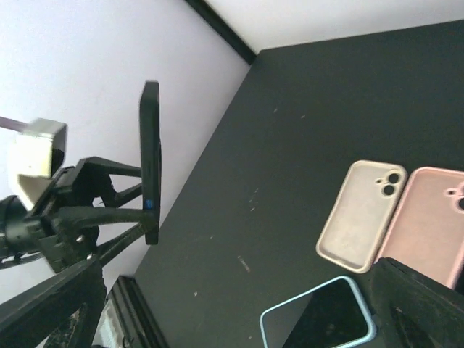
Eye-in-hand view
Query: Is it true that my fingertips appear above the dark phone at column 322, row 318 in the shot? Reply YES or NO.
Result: YES
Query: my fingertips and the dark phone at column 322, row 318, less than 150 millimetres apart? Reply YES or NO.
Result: NO
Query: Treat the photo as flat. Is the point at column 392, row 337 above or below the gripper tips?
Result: below
